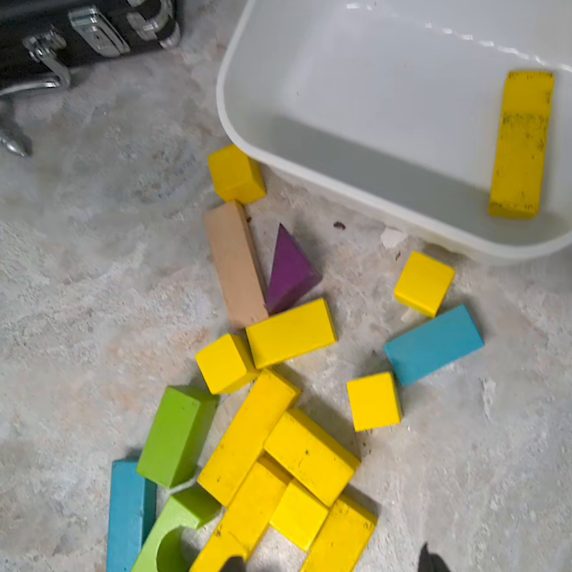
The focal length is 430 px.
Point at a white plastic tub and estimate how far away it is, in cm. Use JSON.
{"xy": [373, 52], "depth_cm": 32.6}
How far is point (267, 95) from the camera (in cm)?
33.7
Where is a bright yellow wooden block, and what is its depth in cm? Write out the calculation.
Location: (526, 87)
Opposite edges: (512, 217), (531, 72)
Apparent span = √((531 − 512)² + (217 − 72)²) = 146 px
True span ≈ 9.3 cm
Depth = focal length × true span ÷ apparent span = 430 × 9.3 ÷ 146 = 27.4 cm
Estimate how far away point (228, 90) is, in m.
0.29
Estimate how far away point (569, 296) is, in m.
0.29
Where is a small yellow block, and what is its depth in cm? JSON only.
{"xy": [233, 169], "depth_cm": 31.1}
